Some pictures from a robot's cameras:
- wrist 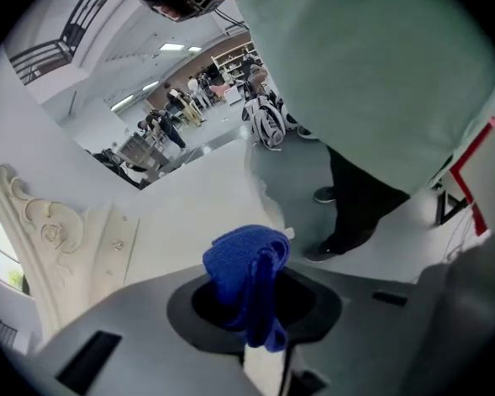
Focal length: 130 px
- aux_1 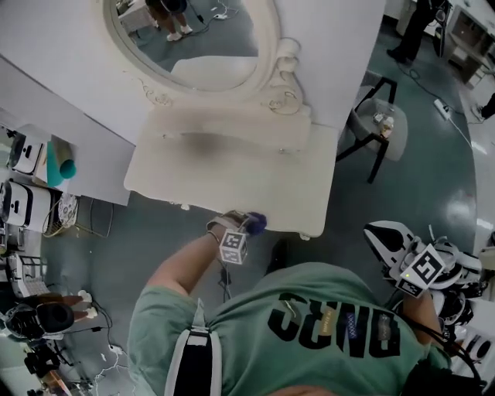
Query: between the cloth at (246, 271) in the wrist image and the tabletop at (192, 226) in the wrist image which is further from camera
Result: tabletop
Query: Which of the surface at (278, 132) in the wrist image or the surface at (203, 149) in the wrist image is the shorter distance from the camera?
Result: surface at (278, 132) in the wrist image
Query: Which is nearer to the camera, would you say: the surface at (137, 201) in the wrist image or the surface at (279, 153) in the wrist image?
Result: surface at (137, 201) in the wrist image
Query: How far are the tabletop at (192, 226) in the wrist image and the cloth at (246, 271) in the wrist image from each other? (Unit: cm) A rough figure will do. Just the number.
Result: 14
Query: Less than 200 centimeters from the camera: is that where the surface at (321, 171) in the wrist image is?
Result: yes
